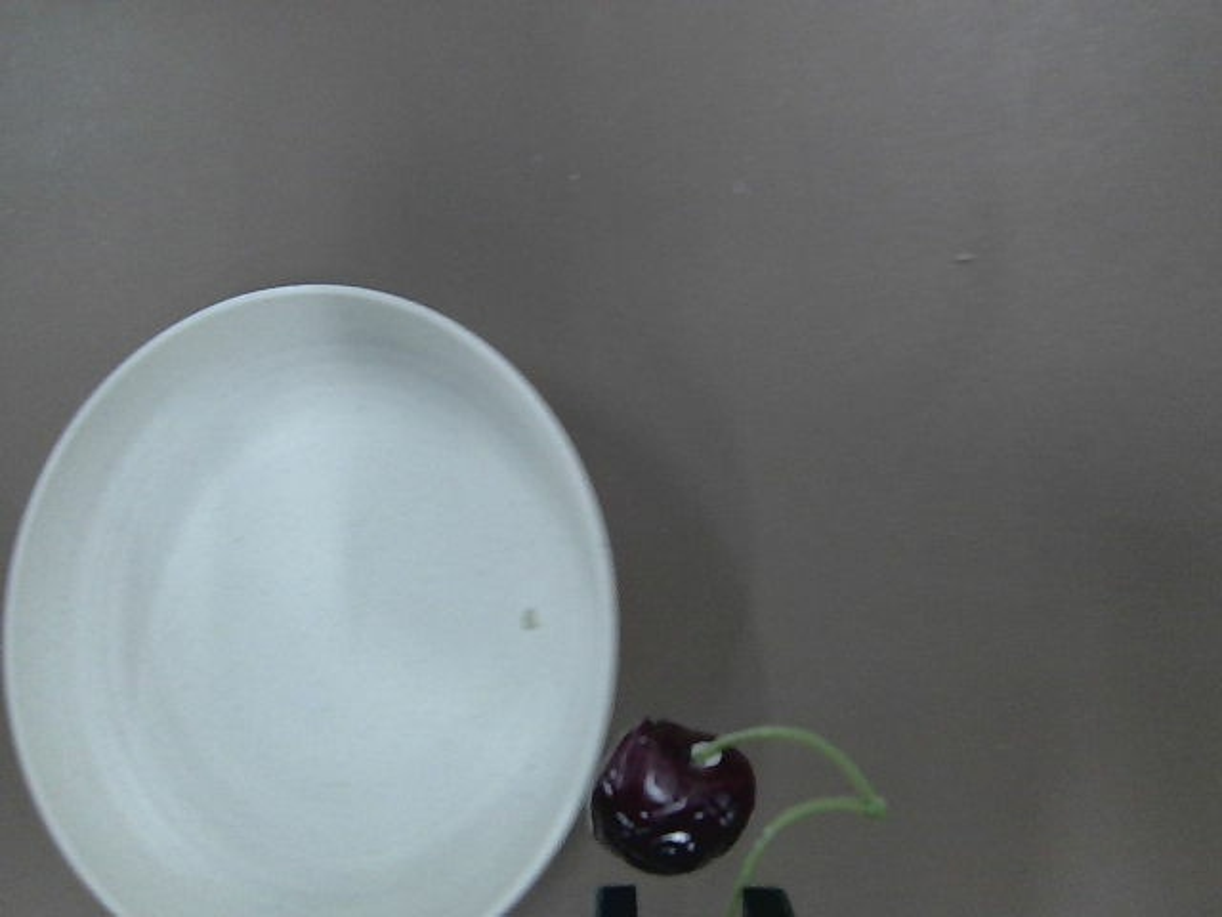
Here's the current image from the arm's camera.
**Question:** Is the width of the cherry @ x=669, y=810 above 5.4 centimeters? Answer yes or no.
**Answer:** no

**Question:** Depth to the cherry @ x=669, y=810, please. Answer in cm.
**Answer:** Maybe 16.0 centimeters.

